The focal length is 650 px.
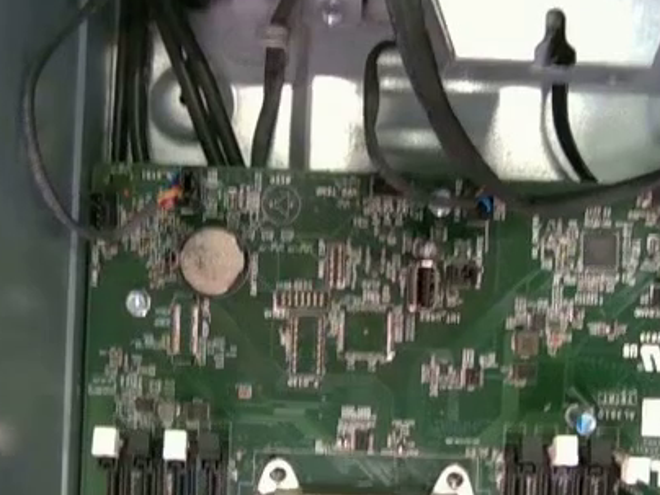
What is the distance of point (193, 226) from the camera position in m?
0.208

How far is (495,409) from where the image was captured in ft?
0.675

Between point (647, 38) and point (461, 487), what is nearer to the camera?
point (647, 38)

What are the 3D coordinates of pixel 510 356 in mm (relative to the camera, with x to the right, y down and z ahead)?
(58, 35, 207)

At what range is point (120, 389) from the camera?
206mm

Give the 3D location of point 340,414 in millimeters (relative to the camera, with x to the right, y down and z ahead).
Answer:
(3, 54, 206)

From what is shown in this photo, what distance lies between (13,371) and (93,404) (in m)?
0.044

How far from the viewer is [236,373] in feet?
0.677

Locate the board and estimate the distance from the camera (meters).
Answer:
(358, 324), 0.207 meters

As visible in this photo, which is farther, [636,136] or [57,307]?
[636,136]

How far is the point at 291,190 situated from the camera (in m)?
0.210

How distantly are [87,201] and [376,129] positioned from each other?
97 mm

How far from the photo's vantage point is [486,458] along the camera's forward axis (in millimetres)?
205

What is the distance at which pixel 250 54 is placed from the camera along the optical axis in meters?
0.228

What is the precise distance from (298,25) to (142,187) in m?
0.077

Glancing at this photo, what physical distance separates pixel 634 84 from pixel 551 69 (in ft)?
0.367

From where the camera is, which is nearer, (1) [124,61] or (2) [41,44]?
(2) [41,44]

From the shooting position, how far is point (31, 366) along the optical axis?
17.5 centimetres
